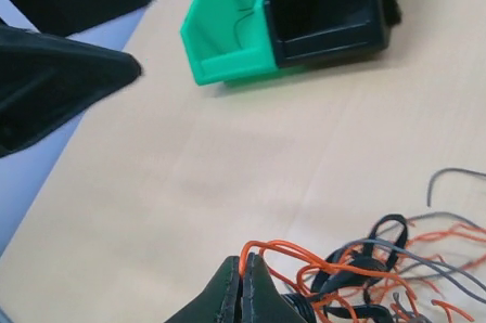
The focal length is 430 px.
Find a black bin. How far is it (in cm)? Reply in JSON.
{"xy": [331, 5], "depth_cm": 49.4}
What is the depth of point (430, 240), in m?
0.32
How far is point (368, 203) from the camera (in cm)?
36.0
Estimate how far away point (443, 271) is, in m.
0.30
